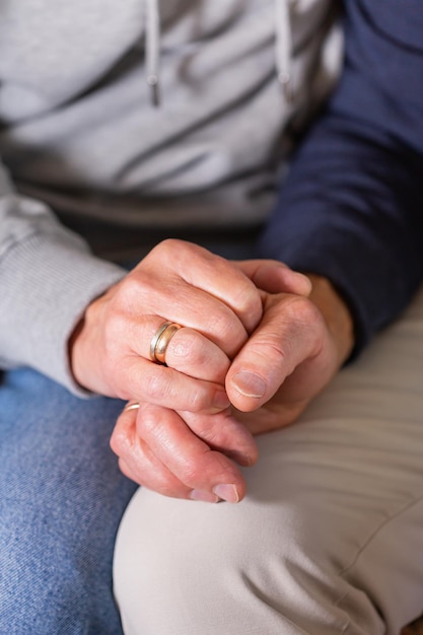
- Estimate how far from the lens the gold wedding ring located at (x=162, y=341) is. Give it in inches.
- 19.8 in.
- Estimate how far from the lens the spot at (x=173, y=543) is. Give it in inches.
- 20.2 in.
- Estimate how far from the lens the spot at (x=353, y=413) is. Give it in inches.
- 22.6 in.
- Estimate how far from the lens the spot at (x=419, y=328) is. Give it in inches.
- 25.0 in.
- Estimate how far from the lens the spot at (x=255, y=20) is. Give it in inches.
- 27.2 in.
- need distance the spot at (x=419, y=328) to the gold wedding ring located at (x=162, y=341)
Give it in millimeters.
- 197 mm.
